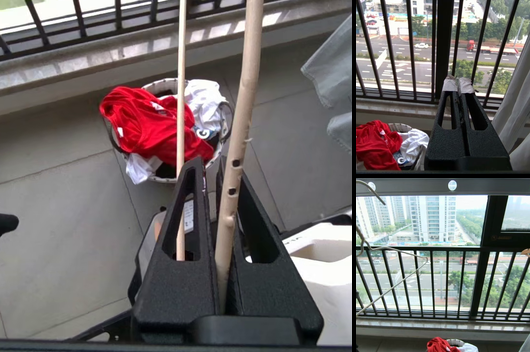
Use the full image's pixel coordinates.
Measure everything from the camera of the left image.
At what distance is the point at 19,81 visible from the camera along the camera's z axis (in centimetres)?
108.6

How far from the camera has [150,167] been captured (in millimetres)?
1041

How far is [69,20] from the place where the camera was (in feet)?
3.51

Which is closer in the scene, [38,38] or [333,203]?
[38,38]

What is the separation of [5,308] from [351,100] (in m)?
1.84

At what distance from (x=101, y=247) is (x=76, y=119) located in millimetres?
547

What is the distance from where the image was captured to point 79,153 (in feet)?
4.41

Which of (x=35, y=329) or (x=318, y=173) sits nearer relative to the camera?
(x=35, y=329)

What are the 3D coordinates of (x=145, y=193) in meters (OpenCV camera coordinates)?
(-0.134, 0.075, 1.368)

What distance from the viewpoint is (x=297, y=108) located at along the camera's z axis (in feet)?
5.11

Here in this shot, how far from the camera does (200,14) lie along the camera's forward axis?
1191mm

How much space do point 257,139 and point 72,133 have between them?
32.63 inches

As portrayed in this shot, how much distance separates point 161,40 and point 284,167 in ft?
2.61

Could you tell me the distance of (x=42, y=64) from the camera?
1106 millimetres

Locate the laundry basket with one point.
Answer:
(228, 115)

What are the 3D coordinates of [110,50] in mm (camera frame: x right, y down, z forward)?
(-236, -452, 1155)

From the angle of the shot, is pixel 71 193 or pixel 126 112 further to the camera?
pixel 71 193

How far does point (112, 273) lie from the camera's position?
1307mm
